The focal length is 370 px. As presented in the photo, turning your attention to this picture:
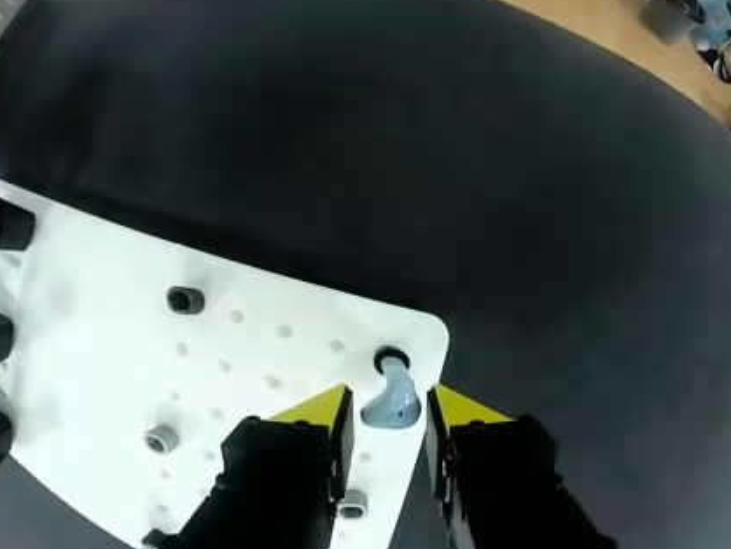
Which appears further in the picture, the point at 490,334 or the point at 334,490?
the point at 490,334

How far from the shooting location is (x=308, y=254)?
14.5cm

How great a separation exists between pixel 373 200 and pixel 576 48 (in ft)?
0.508

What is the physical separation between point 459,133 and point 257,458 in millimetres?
145

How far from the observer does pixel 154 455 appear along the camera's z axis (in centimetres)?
13.0

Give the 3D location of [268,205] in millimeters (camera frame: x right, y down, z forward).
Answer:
(-40, -28, 147)

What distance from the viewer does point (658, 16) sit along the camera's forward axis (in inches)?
35.05

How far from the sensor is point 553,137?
15.2 centimetres

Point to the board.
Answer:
(81,375)

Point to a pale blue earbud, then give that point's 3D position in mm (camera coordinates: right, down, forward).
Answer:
(390,404), at (6, 36, 97)

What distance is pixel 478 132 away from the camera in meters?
0.152

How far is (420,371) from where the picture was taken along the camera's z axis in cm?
13.5

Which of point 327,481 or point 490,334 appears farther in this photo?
point 490,334

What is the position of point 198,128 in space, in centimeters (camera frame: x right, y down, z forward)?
(-8.0, -6.6, 15.1)

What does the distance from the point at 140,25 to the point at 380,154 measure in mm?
183

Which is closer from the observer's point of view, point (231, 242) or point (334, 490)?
point (334, 490)

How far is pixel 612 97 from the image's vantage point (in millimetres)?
156

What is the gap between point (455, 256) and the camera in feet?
0.477

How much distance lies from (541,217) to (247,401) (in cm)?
14.4
